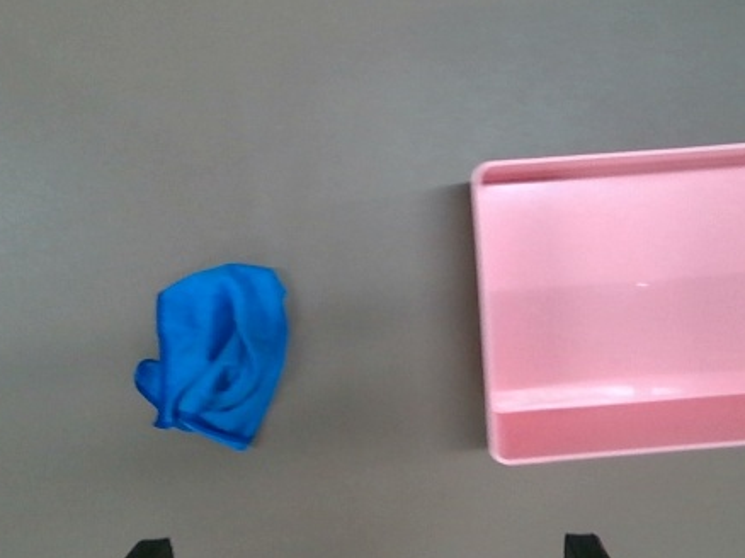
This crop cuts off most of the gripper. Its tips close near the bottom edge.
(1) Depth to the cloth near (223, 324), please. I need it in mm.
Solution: 576 mm.
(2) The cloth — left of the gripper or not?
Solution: Yes.
